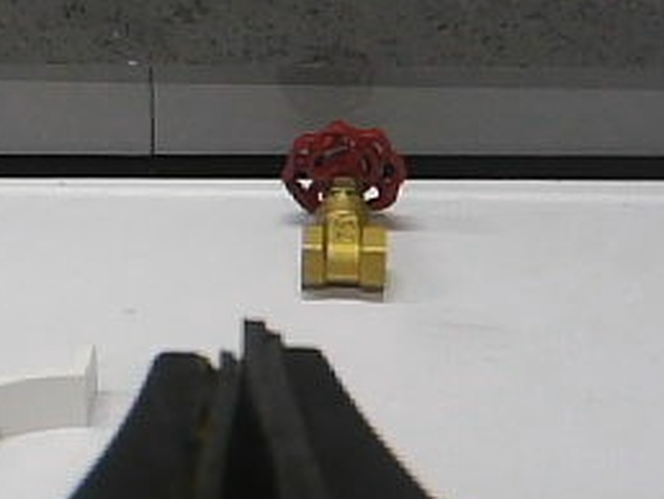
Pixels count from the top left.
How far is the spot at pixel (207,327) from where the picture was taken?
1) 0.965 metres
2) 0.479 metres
2) 0.479 metres
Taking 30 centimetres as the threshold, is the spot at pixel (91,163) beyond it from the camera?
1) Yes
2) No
1) Yes
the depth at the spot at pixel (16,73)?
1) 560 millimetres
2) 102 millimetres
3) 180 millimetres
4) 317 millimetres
1) 560 millimetres
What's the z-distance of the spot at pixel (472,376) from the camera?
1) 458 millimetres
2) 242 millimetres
1) 458 millimetres
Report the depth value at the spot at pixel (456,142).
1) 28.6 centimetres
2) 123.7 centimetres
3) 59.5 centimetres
3) 59.5 centimetres
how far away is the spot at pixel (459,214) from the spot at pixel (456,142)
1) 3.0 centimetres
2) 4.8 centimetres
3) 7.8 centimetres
2) 4.8 centimetres
